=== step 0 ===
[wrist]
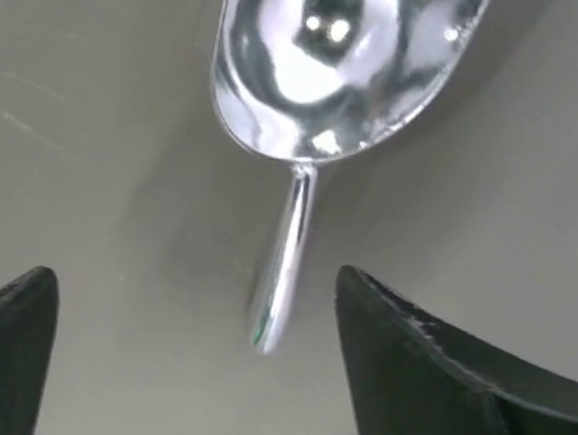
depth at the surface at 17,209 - 172 millimetres
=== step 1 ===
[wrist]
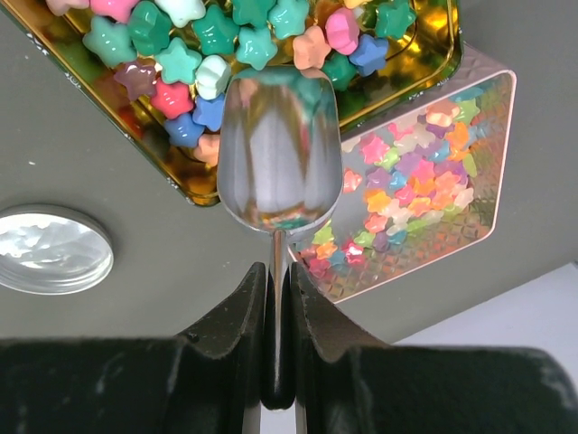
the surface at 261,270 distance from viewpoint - 128 millimetres
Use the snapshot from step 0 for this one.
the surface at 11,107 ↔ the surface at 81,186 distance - 30 millimetres
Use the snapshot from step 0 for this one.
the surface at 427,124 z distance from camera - 169 millimetres
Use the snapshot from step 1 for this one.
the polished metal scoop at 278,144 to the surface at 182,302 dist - 272 millimetres
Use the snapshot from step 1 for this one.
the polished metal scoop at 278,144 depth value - 126 millimetres
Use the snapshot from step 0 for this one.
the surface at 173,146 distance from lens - 167 millimetres
